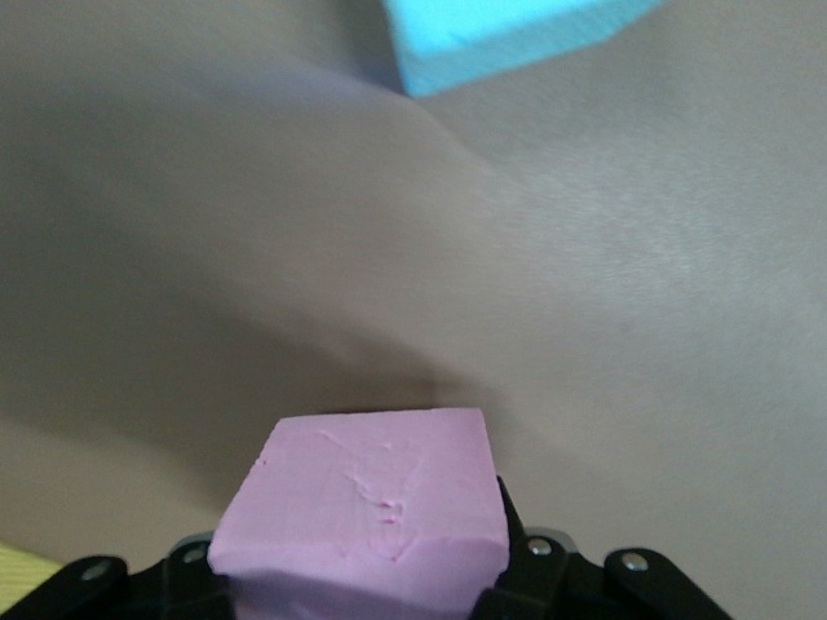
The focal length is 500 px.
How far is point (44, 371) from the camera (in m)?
0.168
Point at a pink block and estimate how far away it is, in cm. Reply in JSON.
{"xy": [363, 516], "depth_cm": 10.9}
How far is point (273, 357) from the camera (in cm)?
17.1
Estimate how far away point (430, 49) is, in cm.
14.4
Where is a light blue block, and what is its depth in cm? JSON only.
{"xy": [449, 41], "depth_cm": 14.3}
